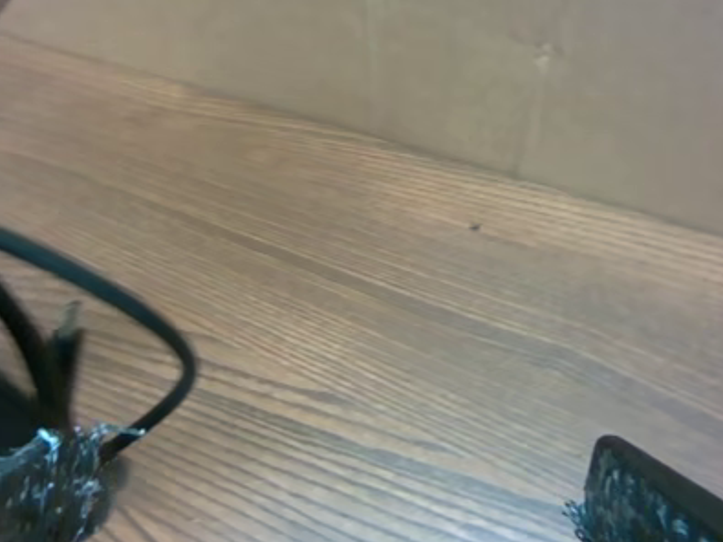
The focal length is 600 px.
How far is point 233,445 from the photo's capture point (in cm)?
37.1

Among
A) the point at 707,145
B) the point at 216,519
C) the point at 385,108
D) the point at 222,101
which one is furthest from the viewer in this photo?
the point at 222,101

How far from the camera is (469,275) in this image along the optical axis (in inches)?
17.74

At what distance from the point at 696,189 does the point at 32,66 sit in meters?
0.73

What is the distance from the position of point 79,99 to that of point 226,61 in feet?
0.61

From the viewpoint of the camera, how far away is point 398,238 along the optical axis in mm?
479

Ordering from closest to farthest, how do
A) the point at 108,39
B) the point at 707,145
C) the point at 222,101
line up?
the point at 707,145, the point at 222,101, the point at 108,39

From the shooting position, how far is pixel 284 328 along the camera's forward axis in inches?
16.84

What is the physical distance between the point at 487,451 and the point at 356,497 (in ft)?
0.27

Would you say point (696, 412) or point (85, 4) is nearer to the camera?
point (696, 412)

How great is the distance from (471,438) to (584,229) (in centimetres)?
20.4

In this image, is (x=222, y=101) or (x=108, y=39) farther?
(x=108, y=39)

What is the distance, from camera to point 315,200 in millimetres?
515

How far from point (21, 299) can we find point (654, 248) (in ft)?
1.62

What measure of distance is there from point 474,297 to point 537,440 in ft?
0.37

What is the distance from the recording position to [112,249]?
49.0 cm

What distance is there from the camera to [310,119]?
1.944 ft

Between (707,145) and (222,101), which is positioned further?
(222,101)

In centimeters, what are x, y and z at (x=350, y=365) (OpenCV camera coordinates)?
(-0.8, 6.3, 40.5)

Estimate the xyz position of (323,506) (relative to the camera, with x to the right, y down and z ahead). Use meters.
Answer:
(-0.022, 0.134, 0.345)

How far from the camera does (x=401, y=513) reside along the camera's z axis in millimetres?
339

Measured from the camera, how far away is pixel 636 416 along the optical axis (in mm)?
370

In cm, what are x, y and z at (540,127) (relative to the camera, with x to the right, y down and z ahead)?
(14.4, -11.5, 47.6)
